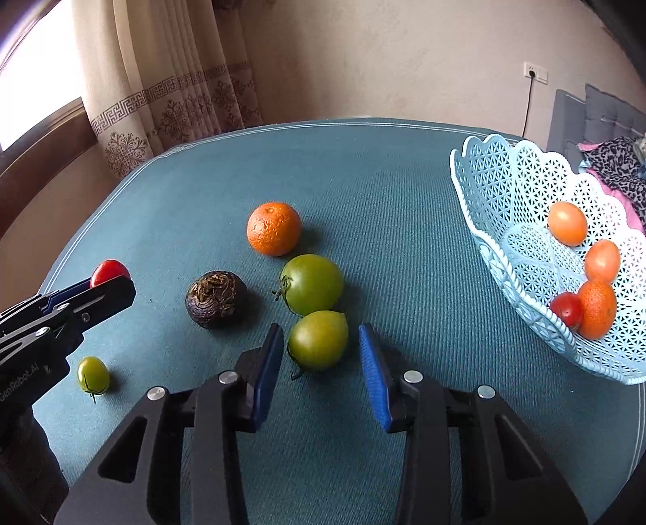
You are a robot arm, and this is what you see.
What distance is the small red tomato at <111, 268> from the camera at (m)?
0.109 meters
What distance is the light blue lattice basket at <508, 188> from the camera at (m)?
0.165 meters
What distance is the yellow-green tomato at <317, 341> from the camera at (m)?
0.110 meters
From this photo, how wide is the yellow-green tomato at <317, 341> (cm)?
2.8 centimeters
